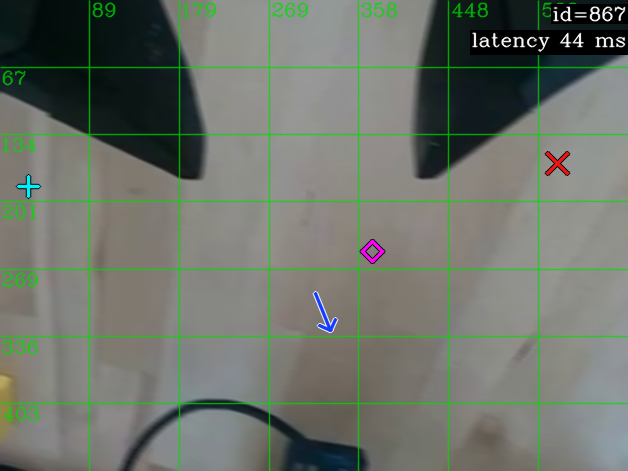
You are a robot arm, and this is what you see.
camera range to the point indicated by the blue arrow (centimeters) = 36
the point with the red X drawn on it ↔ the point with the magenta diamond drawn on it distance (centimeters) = 12
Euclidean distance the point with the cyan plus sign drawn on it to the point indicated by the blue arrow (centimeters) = 22
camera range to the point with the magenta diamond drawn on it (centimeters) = 33
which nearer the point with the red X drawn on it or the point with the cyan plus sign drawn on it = point with the red X drawn on it
